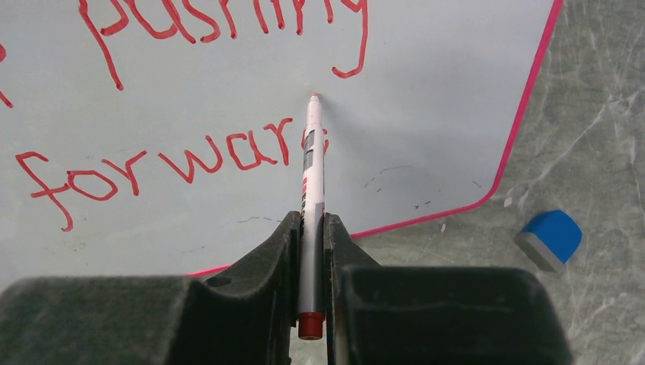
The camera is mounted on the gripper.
the blue eraser breadth (mm) = 55
proximity winner the marker vs the blue eraser = marker
camera depth of the board (mm) = 168
